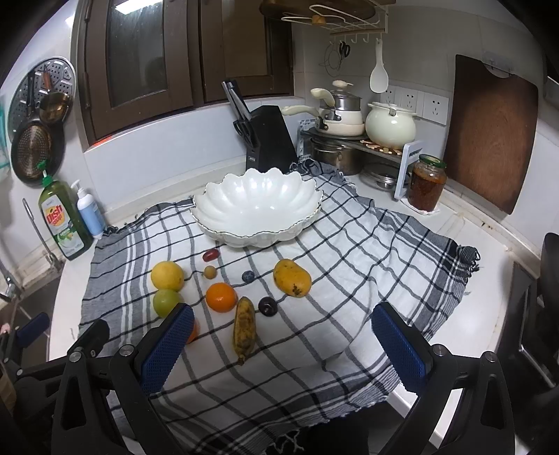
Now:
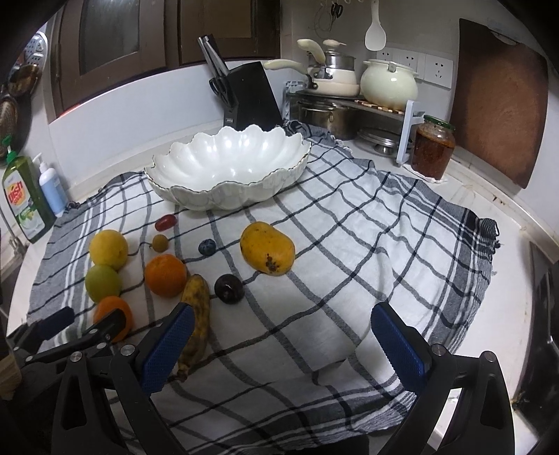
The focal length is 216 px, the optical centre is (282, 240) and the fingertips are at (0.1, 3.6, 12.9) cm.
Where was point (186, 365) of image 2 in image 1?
[243, 355]
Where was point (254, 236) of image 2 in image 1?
[284, 271]
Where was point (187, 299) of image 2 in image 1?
[242, 314]
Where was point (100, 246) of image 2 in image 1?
[164, 275]
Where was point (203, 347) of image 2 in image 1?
[253, 344]
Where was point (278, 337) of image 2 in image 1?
[300, 337]
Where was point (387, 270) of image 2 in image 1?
[374, 294]
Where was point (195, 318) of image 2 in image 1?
[247, 325]
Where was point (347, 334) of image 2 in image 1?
[344, 335]
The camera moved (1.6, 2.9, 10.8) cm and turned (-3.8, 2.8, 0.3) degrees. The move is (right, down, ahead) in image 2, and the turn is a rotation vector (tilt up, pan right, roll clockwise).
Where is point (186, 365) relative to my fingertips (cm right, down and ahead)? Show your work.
Same point in image 1: (243, 355)
Lens distortion: too large to triangulate
Depth by eye ≈ 13.5 cm
Right of the camera ≈ -7.5 cm
Down from the camera ≈ 9.6 cm
Offset = (right, down, depth) - fingertips = (-7.5, 9.6, 13.5) - (0.1, 3.6, 12.9) = (-7.6, 6.0, 0.6) cm
Would the fingertips close on that exact spot? no
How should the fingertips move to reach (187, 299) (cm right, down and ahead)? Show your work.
Same point in image 1: (242, 314)
Lens distortion: too large to triangulate
Depth by eye ≈ 17.4 cm
Right of the camera ≈ -8.4 cm
Down from the camera ≈ 5.2 cm
Offset = (right, down, depth) - fingertips = (-8.4, 5.2, 17.4) - (0.1, 3.6, 12.9) = (-8.5, 1.6, 4.5) cm
Would the fingertips close on that exact spot? no
